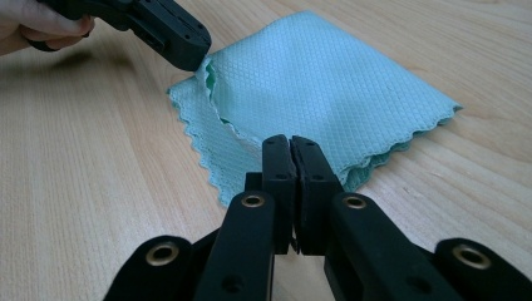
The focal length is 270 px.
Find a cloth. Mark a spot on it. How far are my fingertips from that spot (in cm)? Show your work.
Where the fingertips would meet: pixel (287, 166), depth ≈ 11.2 cm
Cloth: pixel (300, 82), depth ≈ 17.0 cm
Ahead = object depth - fingertip depth = 17.0 - 11.2 = 5.8 cm
Right of the fingertips ≈ 1.3 cm
Down from the fingertips ≈ -4.9 cm
Total distance = √(ahead² + right² + down²) = √(5.8² + 1.3² + (-4.9)²) = 7.7 cm
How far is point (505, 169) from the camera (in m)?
0.125
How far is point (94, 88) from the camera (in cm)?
20.5
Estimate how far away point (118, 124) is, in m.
0.178
